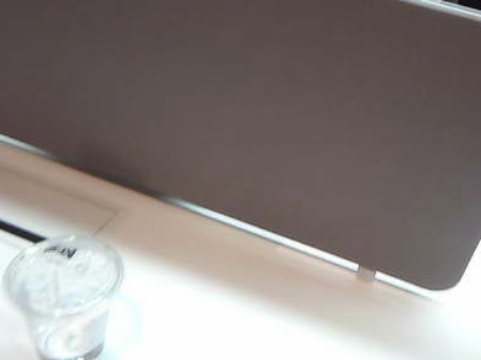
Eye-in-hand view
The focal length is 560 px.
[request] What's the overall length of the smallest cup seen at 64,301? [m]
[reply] Maybe 0.119m.
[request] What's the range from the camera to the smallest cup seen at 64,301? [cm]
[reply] Roughly 46.4cm.
